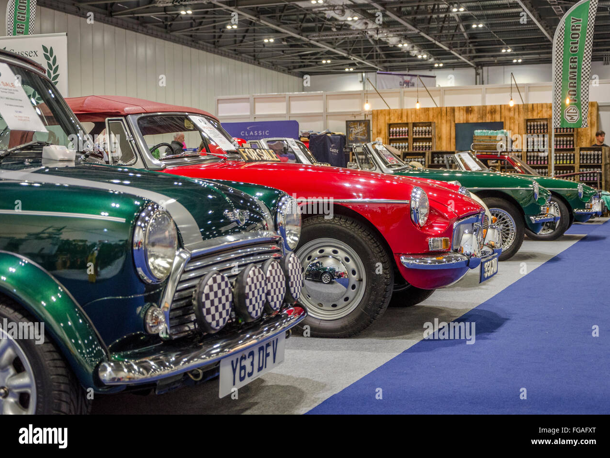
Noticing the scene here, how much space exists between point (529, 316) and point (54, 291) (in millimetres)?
3913

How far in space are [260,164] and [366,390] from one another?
211 cm

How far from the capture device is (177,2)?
663 inches

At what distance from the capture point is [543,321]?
478 cm

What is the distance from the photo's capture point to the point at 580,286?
6302 mm

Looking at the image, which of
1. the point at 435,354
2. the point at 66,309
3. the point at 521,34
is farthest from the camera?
the point at 521,34

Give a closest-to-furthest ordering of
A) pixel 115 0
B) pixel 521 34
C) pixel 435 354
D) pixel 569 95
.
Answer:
pixel 435 354, pixel 569 95, pixel 115 0, pixel 521 34

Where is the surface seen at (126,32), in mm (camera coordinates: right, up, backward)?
(-6013, 6622, -20977)

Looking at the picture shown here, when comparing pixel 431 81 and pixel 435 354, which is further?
pixel 431 81

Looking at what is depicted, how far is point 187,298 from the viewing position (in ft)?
7.78

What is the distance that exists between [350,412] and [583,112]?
1047 centimetres

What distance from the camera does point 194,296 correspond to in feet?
7.76

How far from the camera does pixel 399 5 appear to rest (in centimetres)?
1899

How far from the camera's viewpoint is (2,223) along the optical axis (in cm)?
230

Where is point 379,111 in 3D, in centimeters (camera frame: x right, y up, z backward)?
(237, 375, -1982)

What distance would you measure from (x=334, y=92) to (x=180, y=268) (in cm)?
1851

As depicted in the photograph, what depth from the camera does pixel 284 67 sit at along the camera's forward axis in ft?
105

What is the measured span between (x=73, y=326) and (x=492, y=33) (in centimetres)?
2437

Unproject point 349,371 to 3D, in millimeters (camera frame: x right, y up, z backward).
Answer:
(257, -819, -3585)

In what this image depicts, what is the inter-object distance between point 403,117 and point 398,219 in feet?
52.5

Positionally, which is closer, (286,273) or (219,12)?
(286,273)

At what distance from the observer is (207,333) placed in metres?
2.46

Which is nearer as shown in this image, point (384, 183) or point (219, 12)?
point (384, 183)
